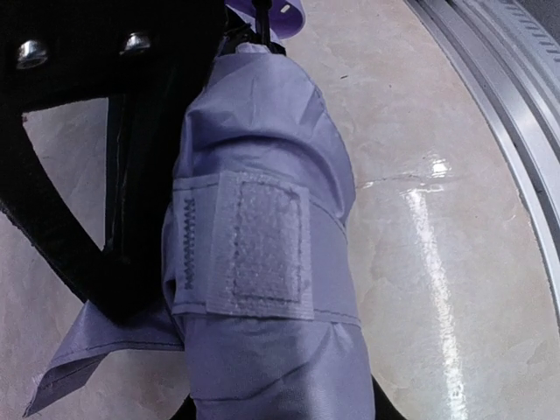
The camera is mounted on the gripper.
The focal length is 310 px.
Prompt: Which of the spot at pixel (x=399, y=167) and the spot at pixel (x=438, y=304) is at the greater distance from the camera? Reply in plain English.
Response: The spot at pixel (x=399, y=167) is the more distant one.

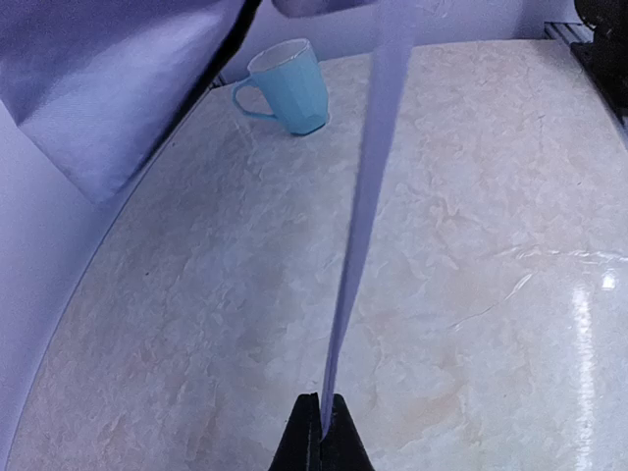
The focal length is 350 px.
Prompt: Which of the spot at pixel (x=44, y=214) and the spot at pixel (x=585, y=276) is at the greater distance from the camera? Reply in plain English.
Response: The spot at pixel (x=44, y=214) is the more distant one.

